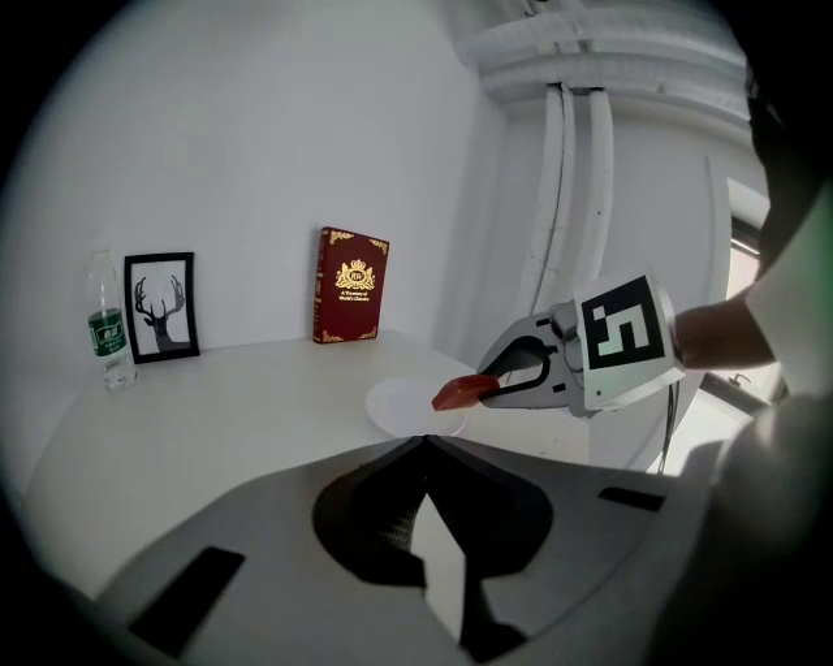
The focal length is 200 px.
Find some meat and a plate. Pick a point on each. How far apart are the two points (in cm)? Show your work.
Meat: pixel (466, 390), depth ≈ 19.3 cm
Plate: pixel (400, 406), depth ≈ 28.8 cm
Gap across the image ≈ 9.3 cm
Depth gap = 28.8 - 19.3 = 9.5 cm
Total distance = sqrt(gap across the image^2 + depth gap^2) = sqrt(9.3^2 + 9.5^2) = 13.3 cm
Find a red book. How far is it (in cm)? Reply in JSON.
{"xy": [350, 285], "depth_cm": 46.2}
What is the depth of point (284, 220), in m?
0.341
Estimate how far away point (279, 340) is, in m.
0.416
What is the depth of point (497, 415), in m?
0.306
